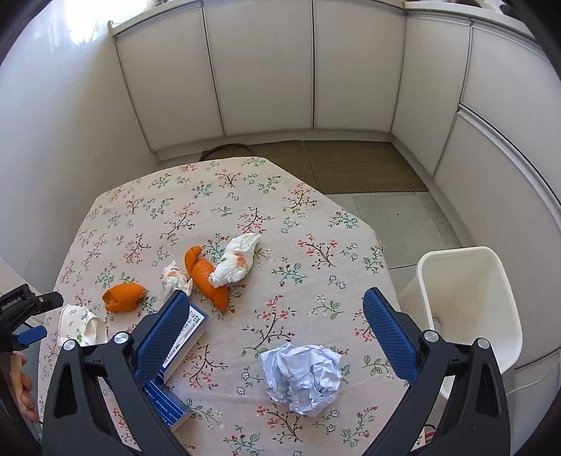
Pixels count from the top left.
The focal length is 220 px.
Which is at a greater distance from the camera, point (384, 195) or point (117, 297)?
point (384, 195)
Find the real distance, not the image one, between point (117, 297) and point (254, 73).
roughly 86.7 cm
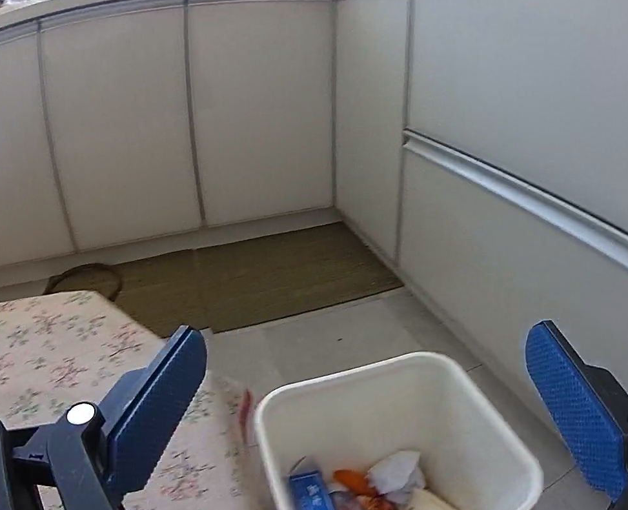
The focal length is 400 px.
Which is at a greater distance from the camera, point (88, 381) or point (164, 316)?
point (164, 316)
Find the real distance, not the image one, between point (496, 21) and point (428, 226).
roughly 41.9 cm
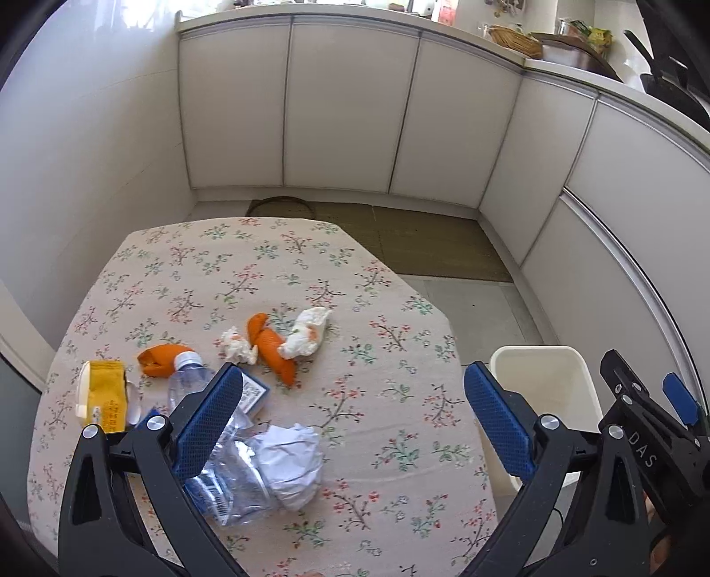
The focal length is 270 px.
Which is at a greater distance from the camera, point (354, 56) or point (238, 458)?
point (354, 56)
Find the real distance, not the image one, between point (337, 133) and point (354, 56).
roughly 29.3 cm
